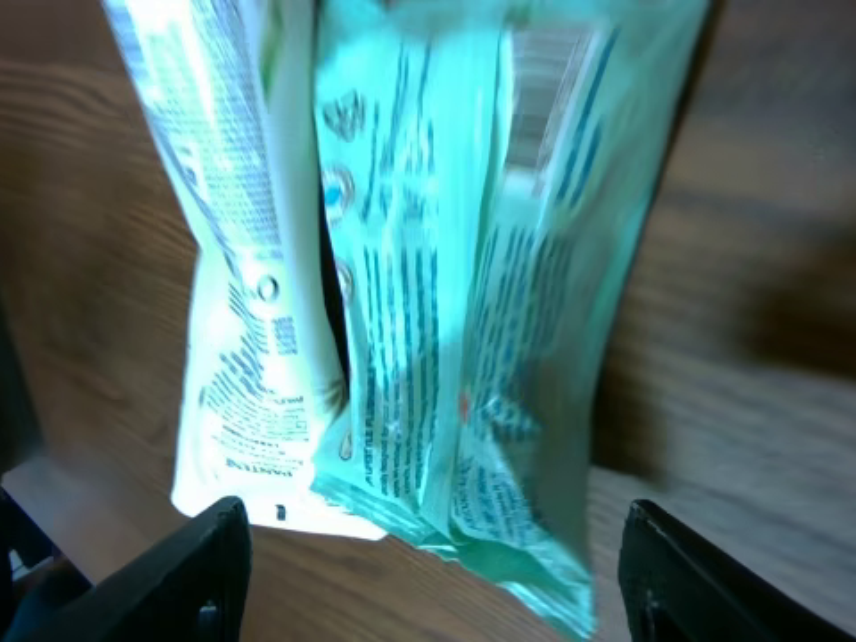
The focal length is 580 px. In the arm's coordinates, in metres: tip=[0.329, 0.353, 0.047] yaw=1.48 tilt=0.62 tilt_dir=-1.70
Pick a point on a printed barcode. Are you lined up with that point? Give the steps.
Printed barcode: pixel (551, 50)
Spot straight below the gripper: (495, 467)
Offset right in the picture ≈ 0.001 m
Offset up in the picture ≈ 0.072 m
Picture right, in the arm's axes = (cos(yaw), sin(yaw)) = (cos(1.48), sin(1.48)) = (0.091, 0.996)
Picture up, in the arm's axes = (-sin(yaw), cos(yaw)) = (-0.996, 0.091)
Move = offset right × picture right + offset up × picture up = 0.001 × (0.091, 0.996) + 0.072 × (-0.996, 0.091) = (-0.072, 0.008) m
Goal = tip + move = (0.329, 0.353) + (-0.072, 0.008) = (0.257, 0.361) m
Distance to move = √((-0.072)² + 0.008²) = 0.072 m
Lined up (within 0.02 m)? 0.072 ≥ 0.02, so no
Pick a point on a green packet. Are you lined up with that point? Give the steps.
Green packet: pixel (496, 104)
Spot straight below the gripper: (495, 467)
Offset right in the picture ≈ -0.007 m
Offset up in the picture ≈ 0.065 m
Picture right, in the arm's axes = (cos(yaw), sin(yaw)) = (cos(1.48), sin(1.48)) = (0.091, 0.996)
Picture up, in the arm's axes = (-sin(yaw), cos(yaw)) = (-0.996, 0.091)
Move = offset right × picture right + offset up × picture up = -0.007 × (0.091, 0.996) + 0.065 × (-0.996, 0.091) = (-0.065, -0.001) m
Goal = tip + move = (0.329, 0.353) + (-0.065, -0.001) = (0.264, 0.352) m
Distance to move = √((-0.065)² + (-0.001)²) = 0.065 m
Lined up (within 0.02 m)? 0.065 ≥ 0.02, so no
